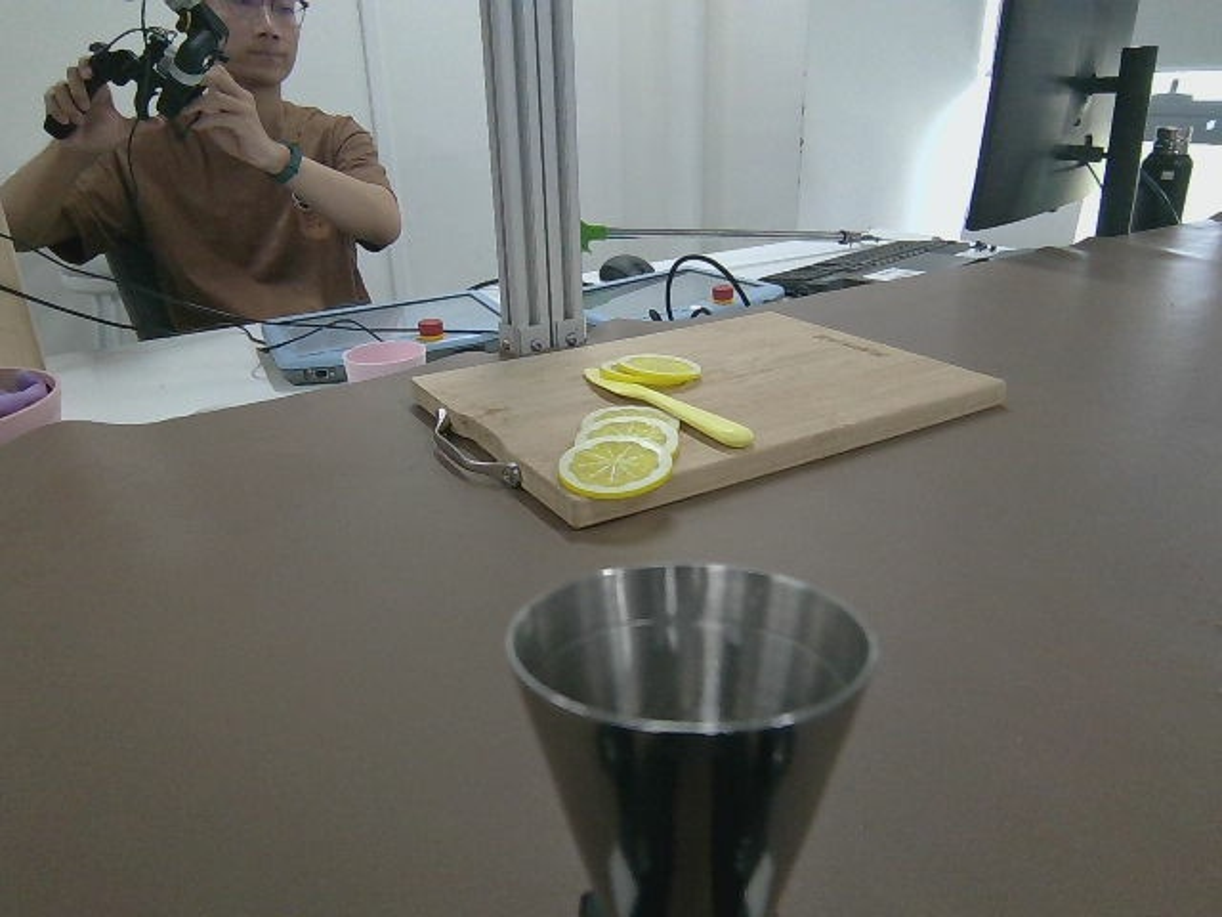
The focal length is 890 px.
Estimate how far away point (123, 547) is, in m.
0.438
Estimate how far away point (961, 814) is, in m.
0.268
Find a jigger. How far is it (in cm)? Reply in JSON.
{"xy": [694, 688], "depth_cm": 14.4}
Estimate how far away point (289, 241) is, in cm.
153.2
